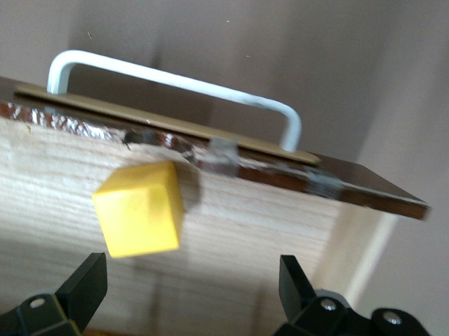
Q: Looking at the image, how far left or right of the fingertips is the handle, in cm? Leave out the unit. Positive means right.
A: -8.4
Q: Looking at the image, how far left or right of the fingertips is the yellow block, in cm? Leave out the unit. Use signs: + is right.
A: -3.9
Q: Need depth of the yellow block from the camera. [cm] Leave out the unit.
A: 19.1
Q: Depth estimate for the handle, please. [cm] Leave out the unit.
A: 18.4
